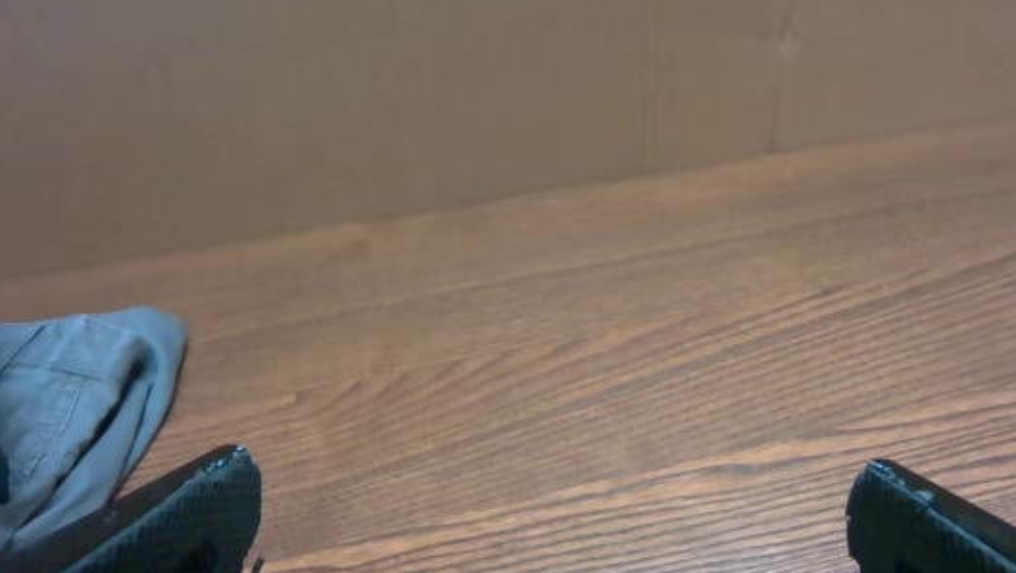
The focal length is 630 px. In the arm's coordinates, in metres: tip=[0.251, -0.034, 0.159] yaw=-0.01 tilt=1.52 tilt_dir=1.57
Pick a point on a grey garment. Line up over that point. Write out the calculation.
Grey garment: at (68, 402)
Going straight down, the gripper lands: below the picture
Gap right in the picture ≈ -0.276 m
Gap up in the picture ≈ 0.186 m
Picture right, in the arm's axes = (cos(yaw), sin(yaw)) = (cos(-0.01), sin(-0.01)) = (1.000, -0.010)
Picture up, in the arm's axes = (-sin(yaw), cos(yaw)) = (0.010, 1.000)
Move = gap right · picture right + gap up · picture up = -0.276 · (1.000, -0.010) + 0.186 · (0.010, 1.000) = (-0.274, 0.189) m
Target = tip + move = (0.251, -0.034) + (-0.274, 0.189) = (-0.023, 0.155) m
Length of the move = √((-0.274)² + 0.189²) = 0.333 m
Already lined up (within 0.02 m)? 0.333 ≥ 0.02, so no
